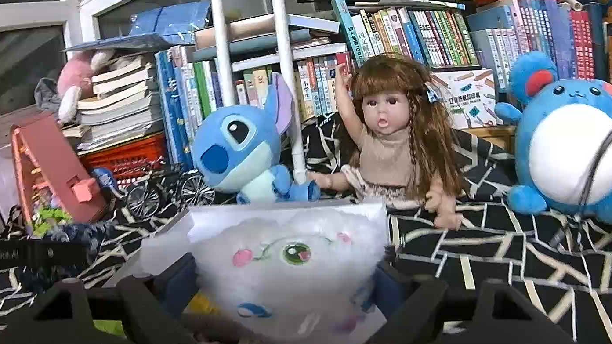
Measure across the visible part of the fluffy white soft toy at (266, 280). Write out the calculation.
Physical size ≈ 6.9 cm
Edge pixels: (200, 285), (373, 273)
Size in the image = √((373 − 200)² + (285 − 273)²) = 173 px
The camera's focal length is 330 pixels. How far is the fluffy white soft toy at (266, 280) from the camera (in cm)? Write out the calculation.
Distance from the camera = focal length × physical size ÷ size in the image = 330 × 6.9 ÷ 173 = 13.2 cm
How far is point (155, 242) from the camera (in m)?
0.371
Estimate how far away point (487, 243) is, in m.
0.326
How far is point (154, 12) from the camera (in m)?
0.721
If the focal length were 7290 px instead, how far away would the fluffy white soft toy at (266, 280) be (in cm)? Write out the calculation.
Distance from the camera = focal length × physical size ÷ size in the image = 7290 × 6.9 ÷ 173 = 290.8 cm
